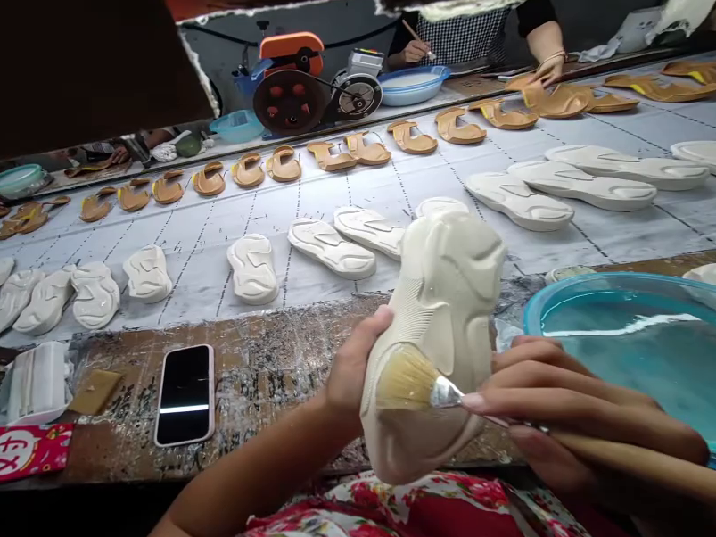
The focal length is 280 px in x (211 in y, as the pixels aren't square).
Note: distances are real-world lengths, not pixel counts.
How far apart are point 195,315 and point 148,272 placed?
194 mm

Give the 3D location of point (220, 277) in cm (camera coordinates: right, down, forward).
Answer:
(-28.8, 2.6, 54.7)

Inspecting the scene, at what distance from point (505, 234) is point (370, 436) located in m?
0.530

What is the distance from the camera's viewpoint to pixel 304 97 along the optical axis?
819mm

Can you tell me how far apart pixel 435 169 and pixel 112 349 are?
0.867 m

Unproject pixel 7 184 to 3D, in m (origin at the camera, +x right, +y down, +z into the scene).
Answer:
(-1.392, -0.444, 0.836)

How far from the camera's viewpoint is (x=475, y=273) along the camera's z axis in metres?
0.229

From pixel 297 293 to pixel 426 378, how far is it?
14.15 inches

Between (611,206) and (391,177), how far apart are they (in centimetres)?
41.1

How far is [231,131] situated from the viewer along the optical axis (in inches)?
38.67

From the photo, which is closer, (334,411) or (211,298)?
(334,411)

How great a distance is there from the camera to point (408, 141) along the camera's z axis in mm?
851

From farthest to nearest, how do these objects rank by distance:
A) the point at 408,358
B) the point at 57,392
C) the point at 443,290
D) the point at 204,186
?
the point at 204,186, the point at 57,392, the point at 443,290, the point at 408,358

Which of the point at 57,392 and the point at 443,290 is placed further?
the point at 57,392

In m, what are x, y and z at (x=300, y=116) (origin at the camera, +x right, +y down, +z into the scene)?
(-0.184, -0.638, 0.864)

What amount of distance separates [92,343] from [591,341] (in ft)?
2.360

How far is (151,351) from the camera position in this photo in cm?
40.4

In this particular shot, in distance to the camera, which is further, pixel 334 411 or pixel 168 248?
pixel 168 248

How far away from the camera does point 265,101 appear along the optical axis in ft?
2.558

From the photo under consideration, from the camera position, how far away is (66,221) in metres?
0.761

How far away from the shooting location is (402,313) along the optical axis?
20.6cm

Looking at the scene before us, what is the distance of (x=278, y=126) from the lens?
2.882 ft

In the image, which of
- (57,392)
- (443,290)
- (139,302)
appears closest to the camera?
(443,290)
